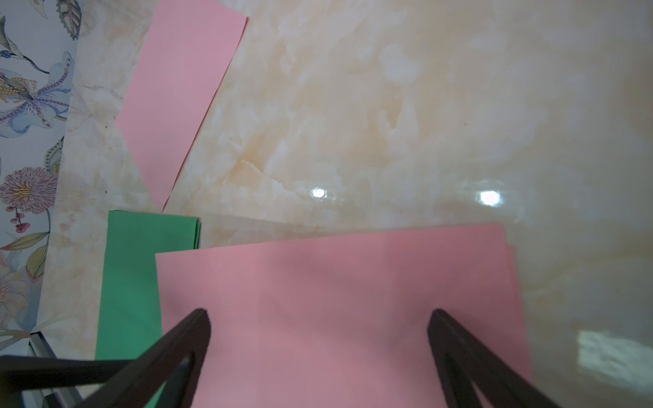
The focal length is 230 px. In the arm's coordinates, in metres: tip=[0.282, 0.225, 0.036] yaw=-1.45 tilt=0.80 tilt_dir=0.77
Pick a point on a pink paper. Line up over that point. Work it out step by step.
Pink paper: pixel (196, 29)
Going straight down, the gripper lands at: (346, 309)
Error right in the picture ≈ -0.160 m
Error up in the picture ≈ 0.221 m
Picture right, in the arm's axes = (cos(yaw), sin(yaw)) = (cos(-1.45), sin(-1.45)) = (0.121, -0.993)
Picture up, in the arm's axes = (-sin(yaw), cos(yaw)) = (0.993, 0.121)
Move = error right · picture right + error up · picture up = -0.160 · (0.121, -0.993) + 0.221 · (0.993, 0.121) = (0.200, 0.186) m
New position = tip + move = (0.282, 0.225) + (0.200, 0.186) = (0.482, 0.411) m
Length of the move = √(0.200² + 0.186²) = 0.273 m
Lined up to begin with (within 0.02 m)? 0.273 ≥ 0.02, so no
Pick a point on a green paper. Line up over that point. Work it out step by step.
Green paper: pixel (141, 235)
Going straight down, the gripper lands at: (346, 309)
Error right in the picture ≈ -0.233 m
Error up in the picture ≈ 0.030 m
Picture right, in the arm's axes = (cos(yaw), sin(yaw)) = (cos(-1.45), sin(-1.45)) = (0.121, -0.993)
Picture up, in the arm's axes = (-sin(yaw), cos(yaw)) = (0.993, 0.121)
Move = error right · picture right + error up · picture up = -0.233 · (0.121, -0.993) + 0.030 · (0.993, 0.121) = (0.002, 0.235) m
New position = tip + move = (0.282, 0.225) + (0.002, 0.235) = (0.284, 0.460) m
Length of the move = √(0.002² + 0.235²) = 0.235 m
Lined up to begin with (within 0.02 m)? 0.235 ≥ 0.02, so no
